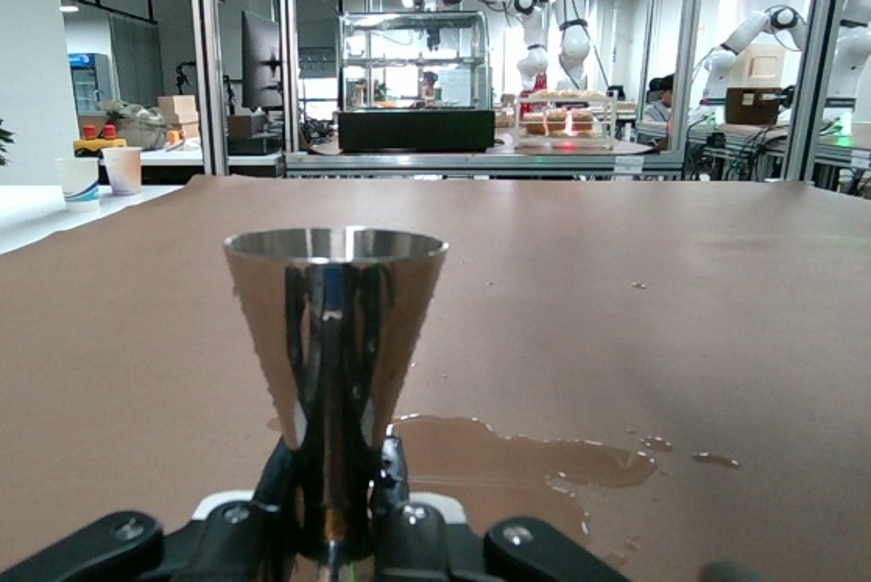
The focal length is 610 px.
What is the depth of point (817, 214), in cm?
84.3
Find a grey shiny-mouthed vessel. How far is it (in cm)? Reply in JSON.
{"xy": [335, 301], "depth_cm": 10.2}
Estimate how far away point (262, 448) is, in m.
0.296
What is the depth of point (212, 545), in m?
0.107
